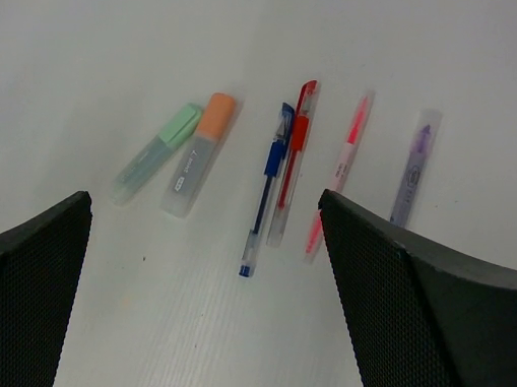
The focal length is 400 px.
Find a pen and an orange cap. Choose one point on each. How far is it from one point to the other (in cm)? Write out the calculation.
Pen: pixel (282, 137), depth ≈ 34.0 cm
Orange cap: pixel (218, 112), depth ≈ 35.6 cm
Offset in the image plane ≈ 5.9 cm
Depth offset = 35.6 - 34.0 = 1.6 cm
Distance = sqrt(offset in the image plane^2 + depth offset^2) = sqrt(5.9^2 + 1.6^2) = 6.1 cm
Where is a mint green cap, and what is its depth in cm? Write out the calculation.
Position in the image: (181, 127)
Edge pixels: (165, 142), (200, 107)
Size in the image = sqrt((200 - 165)^2 + (142 - 107)^2) = 49 px
Actual size ≈ 4.7 cm
Distance from the camera = focal length * actual size / size in the image = 400 * 4.7 / 49 = 38.4 cm
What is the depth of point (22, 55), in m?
0.489
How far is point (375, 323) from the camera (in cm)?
10.2
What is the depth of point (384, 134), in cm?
32.0
